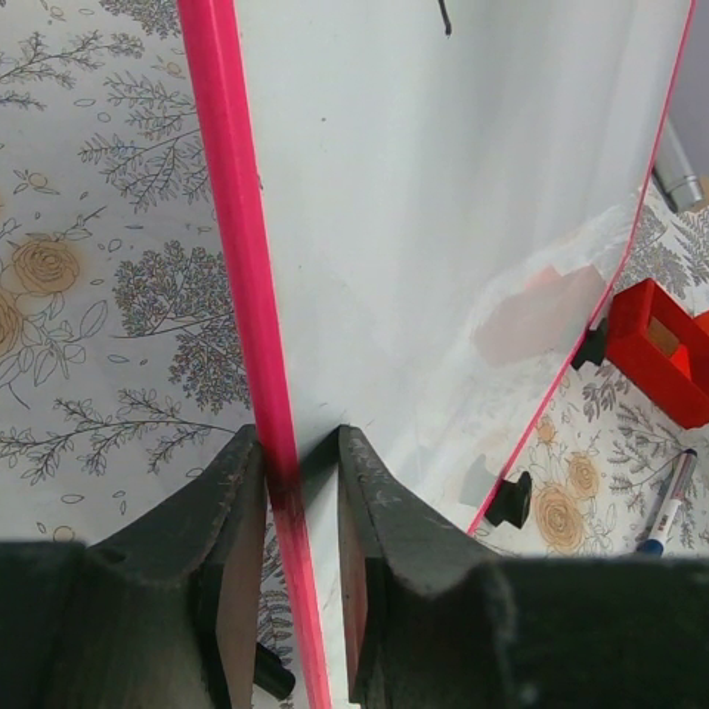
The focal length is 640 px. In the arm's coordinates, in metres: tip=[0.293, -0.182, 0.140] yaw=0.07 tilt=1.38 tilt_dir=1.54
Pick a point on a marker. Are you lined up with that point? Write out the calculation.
Marker: at (681, 476)
Where the gripper would land if lowered straight down: (299, 441)
Gap right in the image ≈ 0.373 m
Gap up in the image ≈ 0.082 m (measured in the arm's xy plane; from this camera angle, the point appears below the landing spot)
Image right, in the arm's axes = (cos(yaw), sin(yaw)) = (cos(0.07), sin(0.07)) = (0.998, 0.070)
Image up, in the arm's axes = (-sin(yaw), cos(yaw)) = (-0.070, 0.998)
Move = gap right · image right + gap up · image up = 0.373 · (0.998, 0.070) + 0.082 · (-0.070, 0.998) = (0.367, 0.108) m
Goal = tip + move = (0.293, -0.182) + (0.367, 0.108) = (0.660, -0.074) m
Distance to move = √(0.367² + 0.108²) = 0.383 m
Lined up (within 0.02 m)? 0.383 ≥ 0.02, so no
